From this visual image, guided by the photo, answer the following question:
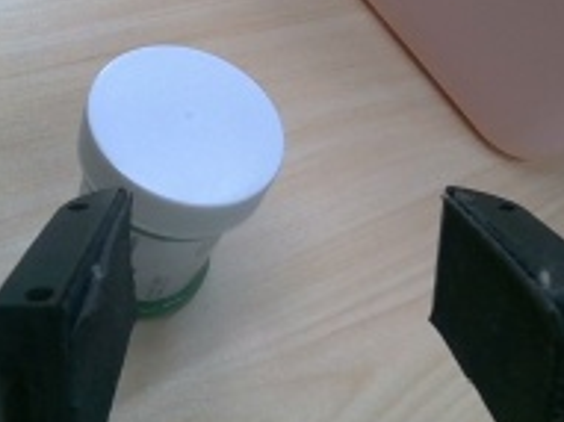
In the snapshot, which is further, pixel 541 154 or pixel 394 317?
pixel 541 154

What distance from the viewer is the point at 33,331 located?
67mm

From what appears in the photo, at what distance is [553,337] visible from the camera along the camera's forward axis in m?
0.074

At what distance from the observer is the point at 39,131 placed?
0.170 m

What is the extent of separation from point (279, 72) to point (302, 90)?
0.033ft

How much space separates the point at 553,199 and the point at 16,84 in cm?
19.0

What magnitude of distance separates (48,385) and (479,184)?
0.190 m

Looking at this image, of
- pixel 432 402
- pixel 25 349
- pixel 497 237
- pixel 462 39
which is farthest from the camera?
pixel 462 39

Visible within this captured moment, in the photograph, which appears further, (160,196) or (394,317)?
(394,317)

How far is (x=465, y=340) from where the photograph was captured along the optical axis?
0.095m

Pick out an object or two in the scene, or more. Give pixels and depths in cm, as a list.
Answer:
- jar [181, 175]: 11.4 cm

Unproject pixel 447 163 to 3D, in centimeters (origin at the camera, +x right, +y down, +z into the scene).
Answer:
(5.7, -1.7, 23.0)

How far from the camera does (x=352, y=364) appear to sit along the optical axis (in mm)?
173

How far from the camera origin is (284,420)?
158 millimetres

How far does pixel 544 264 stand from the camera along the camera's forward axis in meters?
0.080

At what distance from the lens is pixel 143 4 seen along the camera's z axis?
0.211 metres

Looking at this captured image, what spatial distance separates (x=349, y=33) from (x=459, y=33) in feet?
0.131

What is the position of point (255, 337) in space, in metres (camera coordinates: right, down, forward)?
(-0.007, 0.033, 0.166)
